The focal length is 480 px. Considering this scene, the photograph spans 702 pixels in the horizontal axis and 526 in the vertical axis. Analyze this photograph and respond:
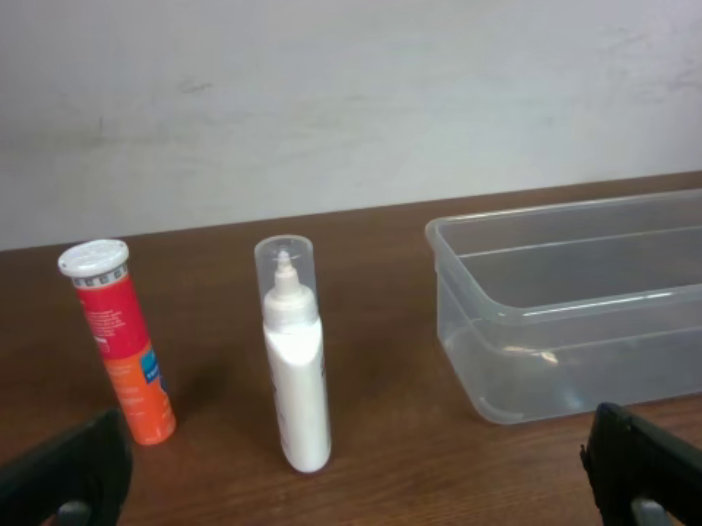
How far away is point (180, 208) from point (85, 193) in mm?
109

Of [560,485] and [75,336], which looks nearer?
[560,485]

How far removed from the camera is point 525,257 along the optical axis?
38.6 cm

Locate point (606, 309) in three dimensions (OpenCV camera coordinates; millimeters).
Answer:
(143, 26, 261)

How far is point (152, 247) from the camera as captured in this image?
22.64 inches

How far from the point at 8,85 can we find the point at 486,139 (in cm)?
56.3

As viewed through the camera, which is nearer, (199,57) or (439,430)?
(439,430)

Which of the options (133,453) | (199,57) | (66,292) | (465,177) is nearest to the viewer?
(133,453)

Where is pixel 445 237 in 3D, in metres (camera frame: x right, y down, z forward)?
(0.072, -0.019, 0.359)

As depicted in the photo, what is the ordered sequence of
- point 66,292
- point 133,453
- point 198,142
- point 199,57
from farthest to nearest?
point 198,142 → point 199,57 → point 66,292 → point 133,453

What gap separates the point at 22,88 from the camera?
1.676 ft

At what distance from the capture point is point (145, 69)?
524 millimetres

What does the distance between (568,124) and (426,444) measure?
0.531 meters

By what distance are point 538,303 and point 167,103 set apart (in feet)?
1.484

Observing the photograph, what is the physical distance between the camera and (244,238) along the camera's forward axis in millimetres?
584

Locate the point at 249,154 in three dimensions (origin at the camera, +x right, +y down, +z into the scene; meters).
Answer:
(-0.125, -0.134, 0.588)

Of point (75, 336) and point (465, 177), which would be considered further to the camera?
point (465, 177)

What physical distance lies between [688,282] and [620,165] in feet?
1.086

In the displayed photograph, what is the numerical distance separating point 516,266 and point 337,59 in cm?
33.1

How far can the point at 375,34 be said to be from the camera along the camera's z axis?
1.804 ft

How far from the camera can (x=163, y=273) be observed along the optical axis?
0.520 metres

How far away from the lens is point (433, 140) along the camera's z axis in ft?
2.053

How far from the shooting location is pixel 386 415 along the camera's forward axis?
32.7 centimetres
